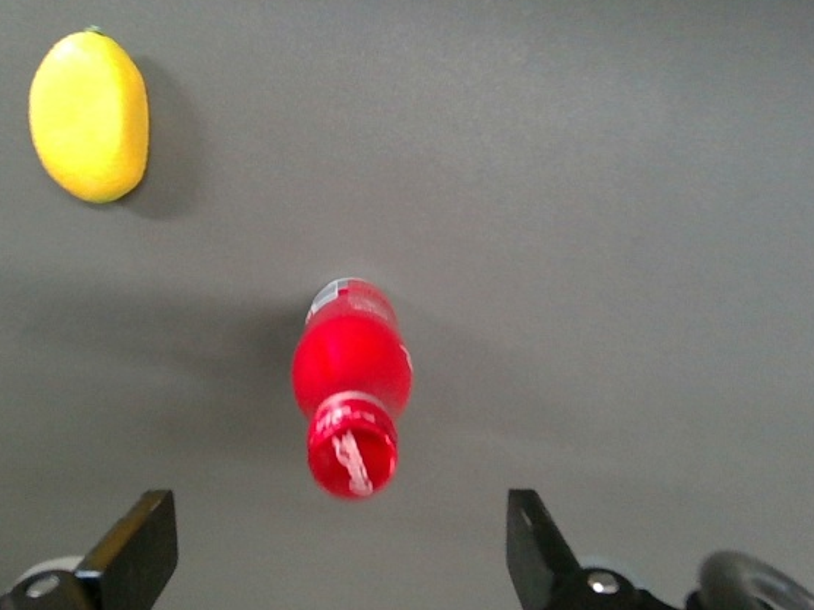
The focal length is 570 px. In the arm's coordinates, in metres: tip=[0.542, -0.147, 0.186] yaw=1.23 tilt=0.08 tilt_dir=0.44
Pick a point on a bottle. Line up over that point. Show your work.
Bottle: at (351, 383)
Where the gripper would land: (335, 480)
Offset right in the picture ~ 0.005 m
Offset up in the picture ~ 0.018 m
Picture right, in the arm's axes = (cos(yaw), sin(yaw)) = (cos(1.23), sin(1.23)) = (0.334, 0.942)
Picture up, in the arm's axes = (-sin(yaw), cos(yaw)) = (-0.942, 0.334)
Move = offset right * picture right + offset up * picture up = 0.005 * (0.334, 0.942) + 0.018 * (-0.942, 0.334) = (-0.015, 0.011) m
New position = tip + move = (0.542, -0.147) + (-0.015, 0.011) = (0.527, -0.136) m
Distance to move = sqrt((-0.015)**2 + 0.011**2) = 0.019 m
Lined up already (within 0.02 m)? 0.019 < 0.02, so yes
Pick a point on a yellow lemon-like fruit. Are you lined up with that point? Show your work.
Yellow lemon-like fruit: at (91, 114)
Where the gripper would land: (335, 480)
Offset right in the picture ~ -0.115 m
Offset up in the picture ~ 0.124 m
Picture right, in the arm's axes = (cos(yaw), sin(yaw)) = (cos(1.23), sin(1.23)) = (0.334, 0.942)
Picture up, in the arm's axes = (-sin(yaw), cos(yaw)) = (-0.942, 0.334)
Move = offset right * picture right + offset up * picture up = -0.115 * (0.334, 0.942) + 0.124 * (-0.942, 0.334) = (-0.155, -0.067) m
New position = tip + move = (0.542, -0.147) + (-0.155, -0.067) = (0.387, -0.214) m
Distance to move = sqrt((-0.155)**2 + (-0.067)**2) = 0.169 m
Lined up (within 0.02 m)? 0.169 >= 0.02, so no
